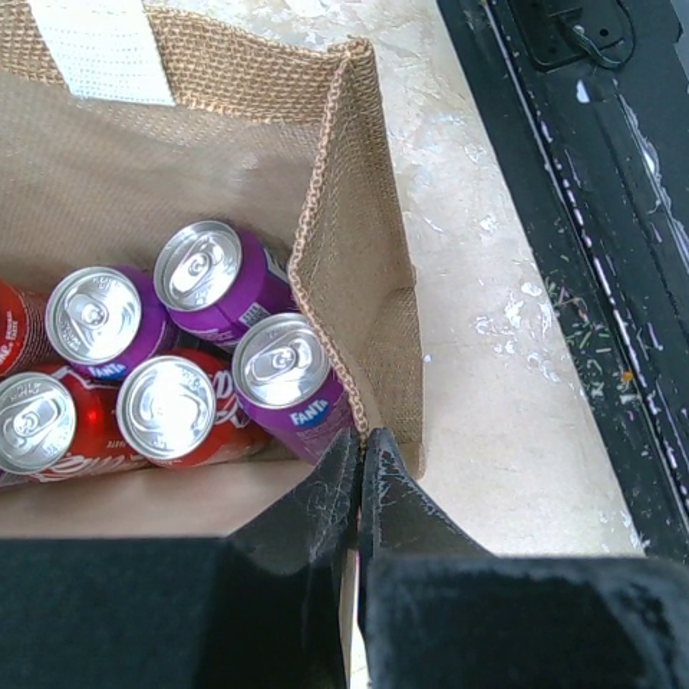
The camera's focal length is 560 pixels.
How wide is the purple Fanta can at (220, 280) where the fingers would close on it? Use m. Format: JSON
Answer:
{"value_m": 0.060}
If you stretched a string from the red cola can at (48, 424) straight to the purple Fanta can at (220, 280), how long would it be? Use m. Format: JSON
Answer:
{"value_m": 0.121}
What distance separates the red cola can at (48, 424) from the camera? Use m. Format: JSON
Answer:
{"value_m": 0.295}
